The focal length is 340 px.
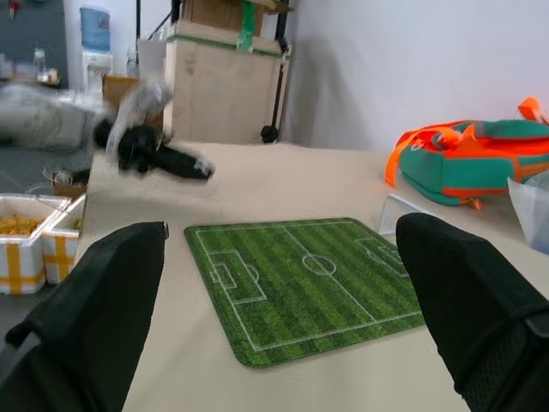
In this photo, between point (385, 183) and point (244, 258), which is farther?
point (385, 183)

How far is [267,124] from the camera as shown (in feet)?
4.299

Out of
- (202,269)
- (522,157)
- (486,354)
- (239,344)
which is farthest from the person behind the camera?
(522,157)

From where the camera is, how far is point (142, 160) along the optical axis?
1.318 ft

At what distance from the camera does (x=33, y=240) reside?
120.7 cm

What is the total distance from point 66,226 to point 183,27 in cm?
92.2

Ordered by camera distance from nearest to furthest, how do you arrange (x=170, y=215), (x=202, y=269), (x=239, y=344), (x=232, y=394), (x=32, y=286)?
1. (x=232, y=394)
2. (x=239, y=344)
3. (x=202, y=269)
4. (x=170, y=215)
5. (x=32, y=286)

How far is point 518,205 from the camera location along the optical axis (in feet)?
1.514

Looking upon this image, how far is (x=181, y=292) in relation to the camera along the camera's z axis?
0.889ft

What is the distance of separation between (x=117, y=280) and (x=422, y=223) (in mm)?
74

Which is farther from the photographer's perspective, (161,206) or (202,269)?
(161,206)

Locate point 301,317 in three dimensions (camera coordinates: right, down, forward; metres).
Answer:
(0.024, 0.086, 0.260)

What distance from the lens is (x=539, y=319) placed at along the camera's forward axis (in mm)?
57

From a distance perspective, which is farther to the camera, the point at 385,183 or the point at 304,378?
the point at 385,183

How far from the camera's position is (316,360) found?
0.224m

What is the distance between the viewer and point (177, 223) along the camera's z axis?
382 millimetres

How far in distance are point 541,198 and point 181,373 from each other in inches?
19.61

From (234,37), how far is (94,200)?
937 mm

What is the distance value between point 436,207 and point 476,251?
56.2 centimetres

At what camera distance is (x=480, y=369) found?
0.217 feet

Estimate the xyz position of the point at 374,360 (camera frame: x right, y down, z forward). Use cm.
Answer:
(7.1, 10.6, 22.9)

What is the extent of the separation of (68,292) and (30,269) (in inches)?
57.29

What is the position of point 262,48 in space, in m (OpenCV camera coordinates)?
(-0.027, -0.563, 1.200)
